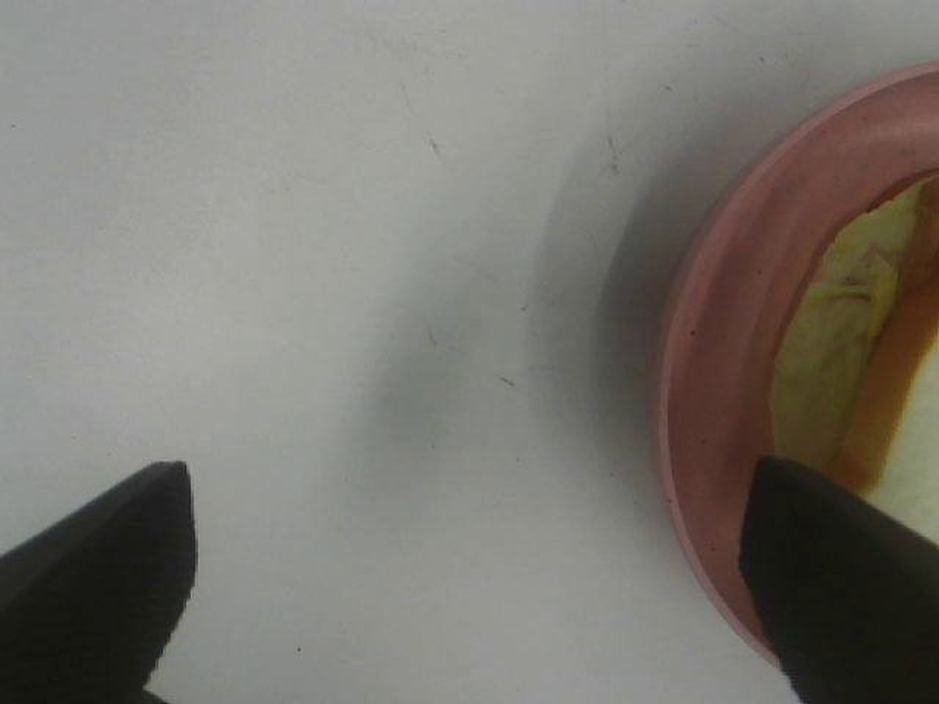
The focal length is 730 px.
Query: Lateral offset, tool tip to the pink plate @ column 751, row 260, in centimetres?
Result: Right: 9.8 cm
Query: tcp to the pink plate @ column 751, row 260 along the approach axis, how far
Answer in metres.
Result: Around 0.135 m
